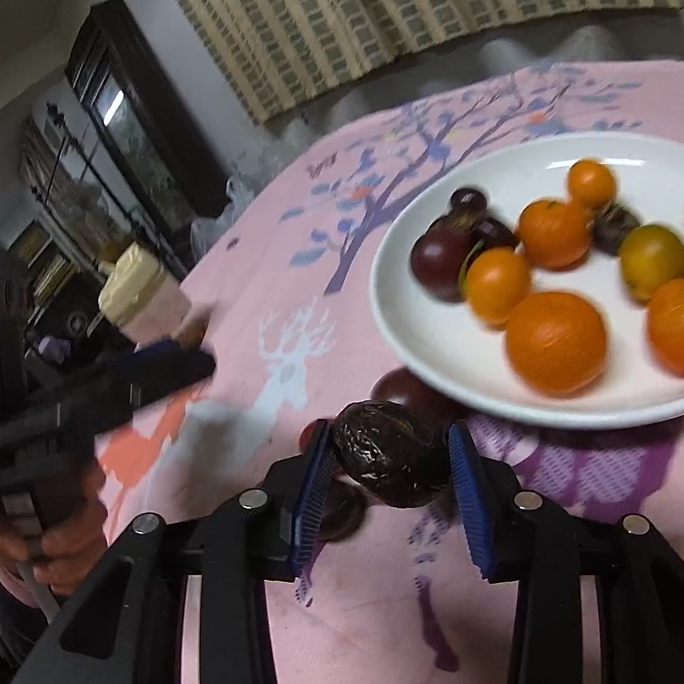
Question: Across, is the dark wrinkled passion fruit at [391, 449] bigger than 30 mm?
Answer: yes

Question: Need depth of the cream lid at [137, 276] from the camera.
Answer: Roughly 29.6 cm.

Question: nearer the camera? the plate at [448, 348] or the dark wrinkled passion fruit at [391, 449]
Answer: Going with the dark wrinkled passion fruit.

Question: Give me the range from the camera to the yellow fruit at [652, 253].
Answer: I'd estimate 13.6 cm.

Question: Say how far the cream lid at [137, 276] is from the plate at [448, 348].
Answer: Close to 30.4 cm.

